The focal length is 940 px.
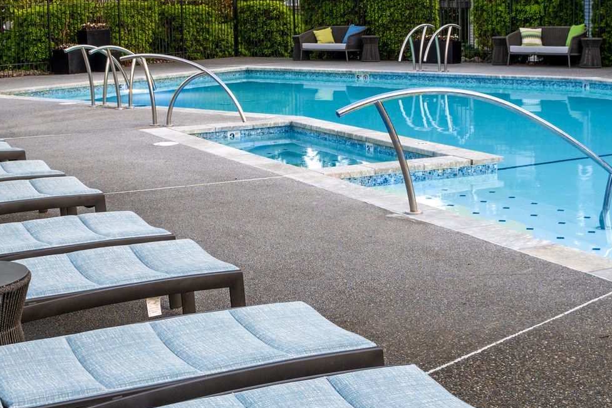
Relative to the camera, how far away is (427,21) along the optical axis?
68.4ft

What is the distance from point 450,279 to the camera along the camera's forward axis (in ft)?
15.3

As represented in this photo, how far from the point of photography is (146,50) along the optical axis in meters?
20.3

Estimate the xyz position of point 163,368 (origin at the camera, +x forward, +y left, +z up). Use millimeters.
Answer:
(2715, 405, -464)

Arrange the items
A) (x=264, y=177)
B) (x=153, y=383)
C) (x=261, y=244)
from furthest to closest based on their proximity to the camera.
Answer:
(x=264, y=177) > (x=261, y=244) > (x=153, y=383)

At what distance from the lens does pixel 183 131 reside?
995cm

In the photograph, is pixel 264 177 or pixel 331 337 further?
pixel 264 177

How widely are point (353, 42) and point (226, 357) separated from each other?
58.6ft

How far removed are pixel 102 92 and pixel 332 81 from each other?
5044mm

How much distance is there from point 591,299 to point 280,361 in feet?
6.78

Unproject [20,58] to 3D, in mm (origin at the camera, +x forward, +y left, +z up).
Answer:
(18649, 5749, 2918)

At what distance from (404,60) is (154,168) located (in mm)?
13633

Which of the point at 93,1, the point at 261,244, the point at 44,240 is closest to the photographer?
the point at 44,240

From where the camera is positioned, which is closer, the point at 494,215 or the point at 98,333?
the point at 98,333

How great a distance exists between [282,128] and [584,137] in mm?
3558

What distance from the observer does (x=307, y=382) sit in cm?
263

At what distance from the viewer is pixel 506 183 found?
8.59m

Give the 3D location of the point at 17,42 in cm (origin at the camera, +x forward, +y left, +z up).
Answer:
(1855, 577, 322)

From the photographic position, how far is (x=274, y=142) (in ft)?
36.1

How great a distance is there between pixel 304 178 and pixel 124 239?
3.15 meters

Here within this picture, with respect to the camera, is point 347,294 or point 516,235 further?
point 516,235

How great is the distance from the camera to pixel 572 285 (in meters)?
4.53

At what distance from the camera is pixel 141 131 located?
9.95 meters
